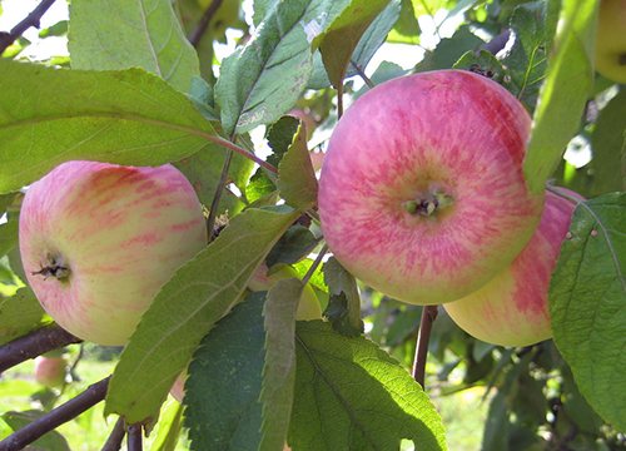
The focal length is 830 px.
Checking the thin twig at (218,194) against the apple at (428,186), the farther from the camera turns out to be the thin twig.
In the depth comparison of the branch at (423,343) and the blurred apple in background at (518,286), the closer one is the blurred apple in background.
The blurred apple in background at (518,286) and the thin twig at (218,194) are 112 mm apart.
The green leaf at (190,311) has a depth from the camera of 258 mm.
Seen from the camera, the spot at pixel (248,370) lies at a depth of 258 mm.
